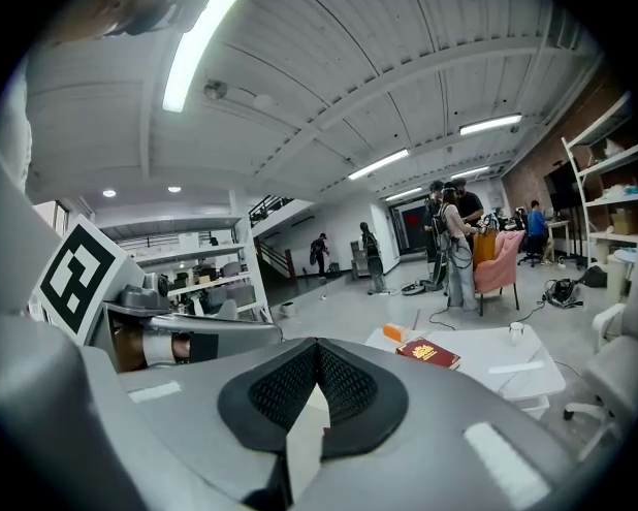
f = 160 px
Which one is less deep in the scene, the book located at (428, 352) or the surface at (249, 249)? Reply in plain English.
The book located at (428, 352) is nearer the lens.
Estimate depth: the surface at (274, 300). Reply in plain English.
Estimated at 3.30 m.
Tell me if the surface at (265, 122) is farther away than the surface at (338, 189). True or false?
false
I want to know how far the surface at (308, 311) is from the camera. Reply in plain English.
Its depth is about 3.03 m.
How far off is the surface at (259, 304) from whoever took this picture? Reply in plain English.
The camera is 2.02 m from the surface at (259, 304).
